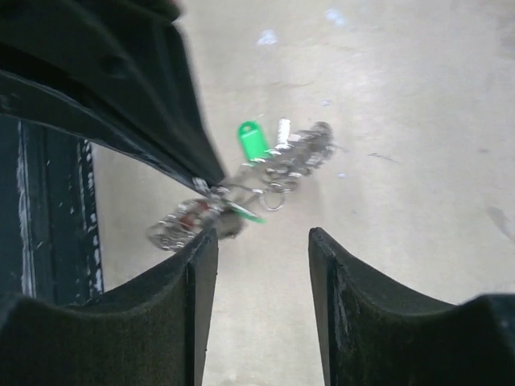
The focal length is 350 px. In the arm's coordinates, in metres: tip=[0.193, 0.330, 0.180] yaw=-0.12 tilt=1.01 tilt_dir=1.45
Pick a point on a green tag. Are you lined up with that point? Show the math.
Green tag: pixel (252, 137)
Going straight down, the gripper lands at: (265, 236)
Offset right in the picture ≈ -0.013 m
Offset up in the picture ≈ 0.092 m
Picture right, in the arm's axes = (cos(yaw), sin(yaw)) = (cos(-0.12), sin(-0.12)) = (0.993, -0.120)
Picture up, in the arm's axes = (-sin(yaw), cos(yaw)) = (0.120, 0.993)
Move = offset right × picture right + offset up × picture up = -0.013 × (0.993, -0.120) + 0.092 × (0.120, 0.993) = (-0.002, 0.093) m
Target = tip + move = (0.193, 0.330) + (-0.002, 0.093) = (0.191, 0.423) m
Distance to move = √((-0.002)² + 0.093²) = 0.093 m
Lined up (within 0.02 m)? 0.093 ≥ 0.02, so no
